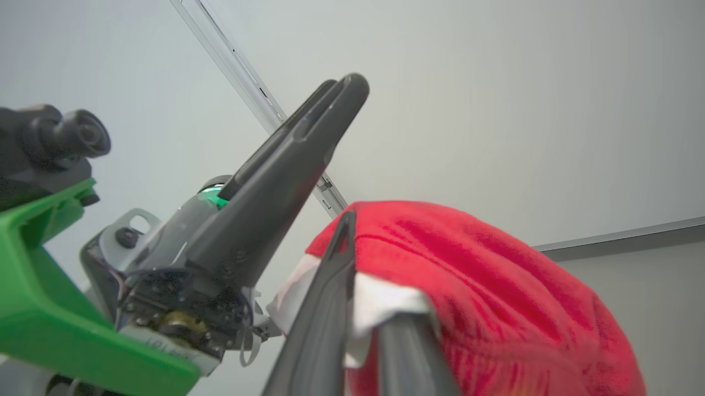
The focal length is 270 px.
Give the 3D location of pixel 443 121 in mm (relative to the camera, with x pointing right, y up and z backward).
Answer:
(222, 186, -653)

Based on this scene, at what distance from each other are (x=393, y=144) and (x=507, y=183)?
11.94 inches

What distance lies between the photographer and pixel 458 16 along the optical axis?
530 mm

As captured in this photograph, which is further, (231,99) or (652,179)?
(231,99)

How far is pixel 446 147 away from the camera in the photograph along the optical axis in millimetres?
683

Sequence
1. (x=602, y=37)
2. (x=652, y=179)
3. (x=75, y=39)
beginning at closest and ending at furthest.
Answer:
(x=602, y=37) < (x=652, y=179) < (x=75, y=39)

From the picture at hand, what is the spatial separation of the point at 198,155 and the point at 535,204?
85.1 cm

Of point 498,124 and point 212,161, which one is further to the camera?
point 212,161

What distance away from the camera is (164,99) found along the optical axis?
0.665 metres

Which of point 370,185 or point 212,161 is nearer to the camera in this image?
point 212,161

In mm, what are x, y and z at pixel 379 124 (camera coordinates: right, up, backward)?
(76, 202, -741)

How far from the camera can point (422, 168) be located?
0.747m

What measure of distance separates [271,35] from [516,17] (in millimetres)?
609

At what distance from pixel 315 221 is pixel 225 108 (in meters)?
0.399

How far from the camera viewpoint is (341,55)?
69.2cm

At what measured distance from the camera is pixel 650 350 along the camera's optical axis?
0.441 meters

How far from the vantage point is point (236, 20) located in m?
0.780

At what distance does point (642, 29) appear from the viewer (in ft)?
1.338

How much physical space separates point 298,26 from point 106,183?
620 mm

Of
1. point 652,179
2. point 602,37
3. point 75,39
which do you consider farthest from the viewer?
point 75,39

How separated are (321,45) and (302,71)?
0.339 ft

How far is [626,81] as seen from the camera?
17.78 inches

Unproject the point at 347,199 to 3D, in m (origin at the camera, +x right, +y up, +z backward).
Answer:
(-0.013, -0.007, -0.945)
